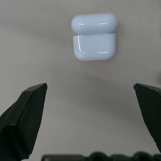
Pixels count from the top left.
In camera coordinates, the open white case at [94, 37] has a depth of 146 millimeters.
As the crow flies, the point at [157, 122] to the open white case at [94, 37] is 106 millimeters.
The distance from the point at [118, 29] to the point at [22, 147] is 149 millimeters.
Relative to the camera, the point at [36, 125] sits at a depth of 77 millimeters.
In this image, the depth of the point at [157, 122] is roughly 73 millimeters.
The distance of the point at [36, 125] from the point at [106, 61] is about 113 millimeters.
